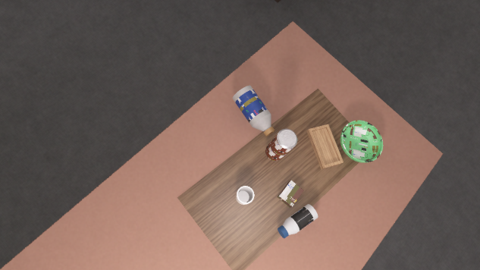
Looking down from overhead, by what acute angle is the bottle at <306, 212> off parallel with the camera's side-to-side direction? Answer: approximately 33 deg
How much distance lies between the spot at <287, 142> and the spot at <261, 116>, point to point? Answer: approximately 12.6 centimeters
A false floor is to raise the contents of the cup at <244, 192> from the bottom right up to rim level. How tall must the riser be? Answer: approximately 3.9 centimeters
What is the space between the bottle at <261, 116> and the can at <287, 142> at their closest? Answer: approximately 2.0 centimeters
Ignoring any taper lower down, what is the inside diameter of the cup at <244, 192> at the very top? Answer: approximately 3.9 centimeters
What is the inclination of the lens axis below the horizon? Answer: approximately 70 deg
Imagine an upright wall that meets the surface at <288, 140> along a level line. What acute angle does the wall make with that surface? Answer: approximately 90 deg
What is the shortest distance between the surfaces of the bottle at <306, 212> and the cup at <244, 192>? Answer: approximately 9.6 centimeters
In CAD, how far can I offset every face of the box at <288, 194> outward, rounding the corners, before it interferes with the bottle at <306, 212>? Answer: approximately 1.6 centimeters
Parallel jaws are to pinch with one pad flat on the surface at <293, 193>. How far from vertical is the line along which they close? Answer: approximately 0 deg
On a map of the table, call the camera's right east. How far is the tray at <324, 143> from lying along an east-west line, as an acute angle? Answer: approximately 73 deg
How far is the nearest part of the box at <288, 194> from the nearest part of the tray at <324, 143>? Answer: approximately 9.0 centimeters
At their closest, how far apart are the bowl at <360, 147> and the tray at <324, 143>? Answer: approximately 1.1 centimeters
